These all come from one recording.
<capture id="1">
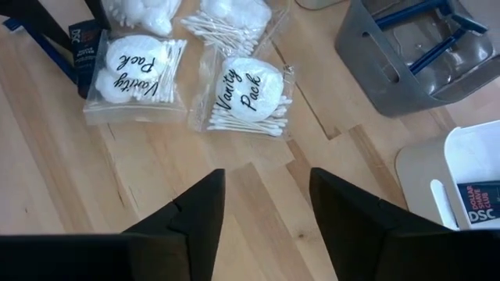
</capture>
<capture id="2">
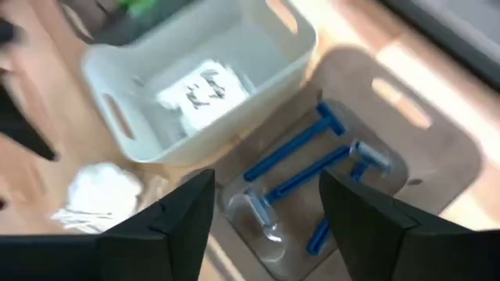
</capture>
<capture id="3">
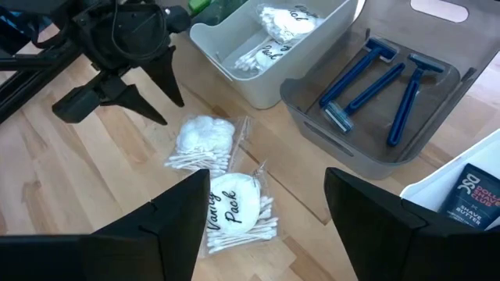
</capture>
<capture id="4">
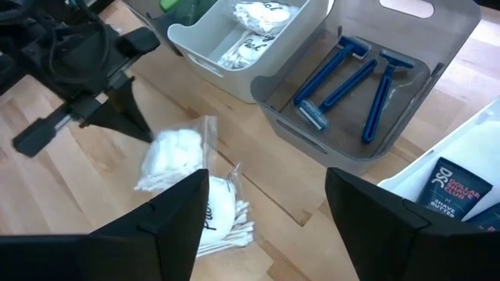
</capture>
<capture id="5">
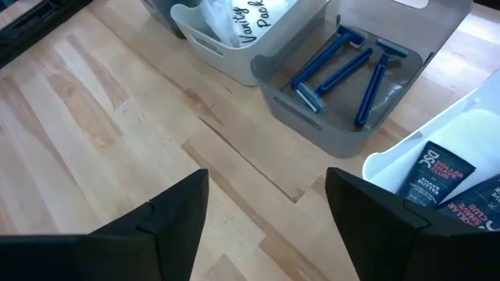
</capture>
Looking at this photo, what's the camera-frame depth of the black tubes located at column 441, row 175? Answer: 23.9 cm
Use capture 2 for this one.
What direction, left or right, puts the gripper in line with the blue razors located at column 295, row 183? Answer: right
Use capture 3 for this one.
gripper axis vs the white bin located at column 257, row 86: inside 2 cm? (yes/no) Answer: yes
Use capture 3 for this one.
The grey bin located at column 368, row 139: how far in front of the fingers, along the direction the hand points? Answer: 18.0 cm
